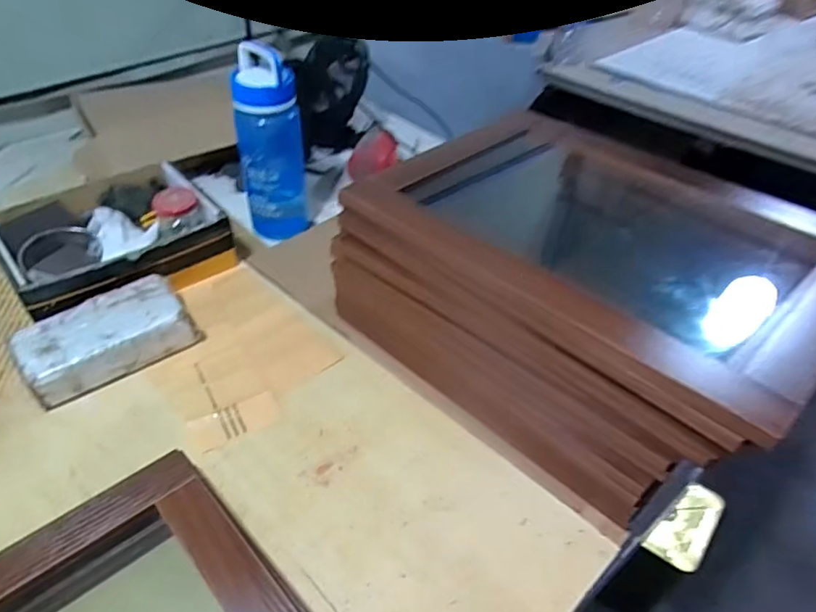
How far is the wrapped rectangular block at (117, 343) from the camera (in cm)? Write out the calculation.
Edges: (20, 377), (184, 303)
True size ≈ 23.7 cm
Size in pixels = √((184 - 20)² + (377 - 303)²) = 180 px
Focal length ≈ 540 px
Distance = focal length · true size / size in pixels = 540 · 23.7 / 180 = 71.1 cm
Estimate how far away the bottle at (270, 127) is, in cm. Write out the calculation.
Edges: (257, 40), (279, 240)
True size ≈ 32.1 cm
Size in pixels = √((279 - 257)² + (240 - 40)²) = 201 px
Distance = focal length · true size / size in pixels = 540 · 32.1 / 201 = 86.2 cm
